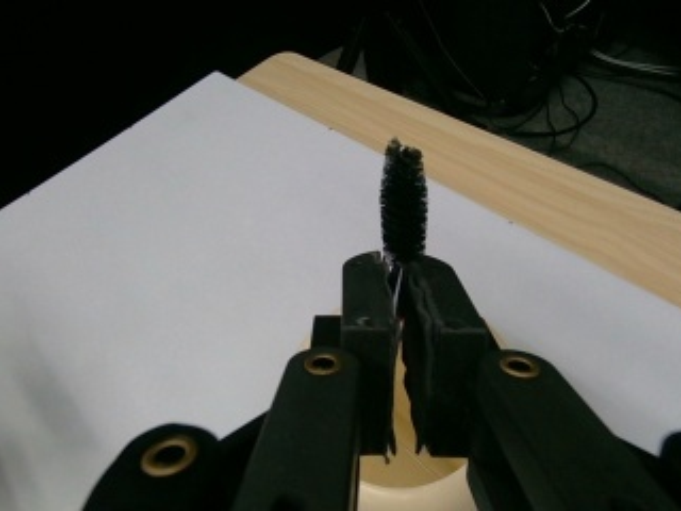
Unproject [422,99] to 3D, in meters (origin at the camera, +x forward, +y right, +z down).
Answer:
(1.504, 0.267, -0.511)

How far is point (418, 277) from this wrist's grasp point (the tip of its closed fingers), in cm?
1.8

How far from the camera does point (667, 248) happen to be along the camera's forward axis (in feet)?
1.10

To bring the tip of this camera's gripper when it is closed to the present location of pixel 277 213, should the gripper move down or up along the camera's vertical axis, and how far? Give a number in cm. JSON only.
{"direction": "up", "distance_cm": 4.2}

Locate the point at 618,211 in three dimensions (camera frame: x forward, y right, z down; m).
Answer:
(0.360, 0.219, -0.034)

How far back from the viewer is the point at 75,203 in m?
0.46

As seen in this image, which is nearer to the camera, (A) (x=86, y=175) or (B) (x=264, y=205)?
(B) (x=264, y=205)

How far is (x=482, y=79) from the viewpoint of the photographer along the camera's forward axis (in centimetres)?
137.1

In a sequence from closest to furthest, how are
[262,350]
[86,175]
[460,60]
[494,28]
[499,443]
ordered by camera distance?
[499,443]
[262,350]
[86,175]
[494,28]
[460,60]

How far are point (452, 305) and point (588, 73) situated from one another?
1732 mm

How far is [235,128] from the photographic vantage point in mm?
478

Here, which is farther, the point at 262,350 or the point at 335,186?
the point at 335,186

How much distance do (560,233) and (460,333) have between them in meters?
0.32

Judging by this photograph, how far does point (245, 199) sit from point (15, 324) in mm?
213

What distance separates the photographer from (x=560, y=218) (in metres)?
0.37

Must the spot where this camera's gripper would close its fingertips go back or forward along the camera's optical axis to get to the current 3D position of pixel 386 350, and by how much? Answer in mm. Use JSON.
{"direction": "back", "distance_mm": 36}

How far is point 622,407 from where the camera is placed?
255 millimetres

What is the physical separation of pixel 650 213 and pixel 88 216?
0.49 meters

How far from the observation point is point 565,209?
371 millimetres

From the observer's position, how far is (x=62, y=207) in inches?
18.00

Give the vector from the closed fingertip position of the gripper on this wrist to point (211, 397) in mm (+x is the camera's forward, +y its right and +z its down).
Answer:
(194, -95, 87)

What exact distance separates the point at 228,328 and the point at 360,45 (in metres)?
1.25

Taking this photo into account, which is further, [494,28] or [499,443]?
[494,28]

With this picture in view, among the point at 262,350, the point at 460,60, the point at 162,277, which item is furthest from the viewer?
the point at 460,60

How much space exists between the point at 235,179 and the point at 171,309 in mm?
138

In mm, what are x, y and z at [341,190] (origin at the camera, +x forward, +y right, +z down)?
(392, 1, -55)

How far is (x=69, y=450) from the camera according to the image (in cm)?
30.4
